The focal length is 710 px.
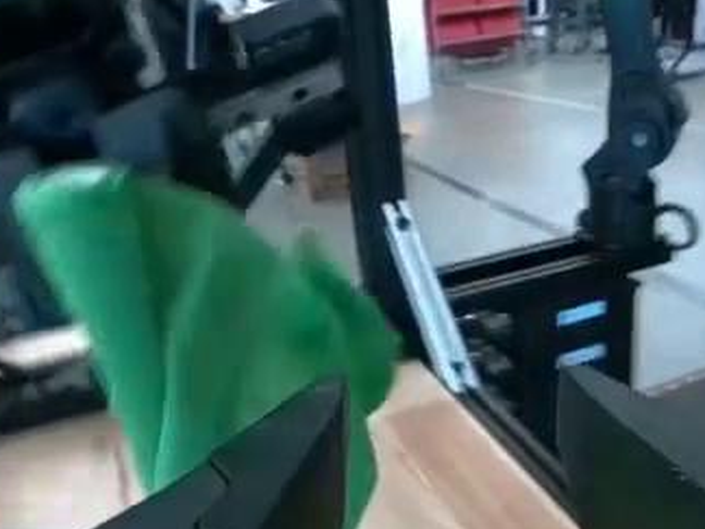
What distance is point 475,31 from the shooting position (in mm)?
5000

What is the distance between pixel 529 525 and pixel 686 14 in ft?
17.524

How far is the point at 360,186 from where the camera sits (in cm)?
54.1

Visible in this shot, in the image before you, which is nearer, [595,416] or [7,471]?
[595,416]

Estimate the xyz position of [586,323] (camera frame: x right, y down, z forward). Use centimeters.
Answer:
(21.6, 5.4, 63.8)

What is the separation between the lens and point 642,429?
7.8cm

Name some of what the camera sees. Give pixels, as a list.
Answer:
- green cloth (201,334)

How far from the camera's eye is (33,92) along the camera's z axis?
0.222 meters

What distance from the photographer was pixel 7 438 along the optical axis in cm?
51.1

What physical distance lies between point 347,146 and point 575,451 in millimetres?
456

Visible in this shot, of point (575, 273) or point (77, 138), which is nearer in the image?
point (77, 138)

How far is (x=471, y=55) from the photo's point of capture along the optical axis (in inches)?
198.90

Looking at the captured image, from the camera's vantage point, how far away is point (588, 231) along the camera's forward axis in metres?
0.676

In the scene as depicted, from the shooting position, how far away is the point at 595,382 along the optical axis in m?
0.096

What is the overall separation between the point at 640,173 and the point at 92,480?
508 mm

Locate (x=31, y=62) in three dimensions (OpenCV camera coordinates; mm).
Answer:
(-97, -62, 220)

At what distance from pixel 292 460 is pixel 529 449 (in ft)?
1.246

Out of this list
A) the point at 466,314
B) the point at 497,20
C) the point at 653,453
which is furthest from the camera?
the point at 497,20
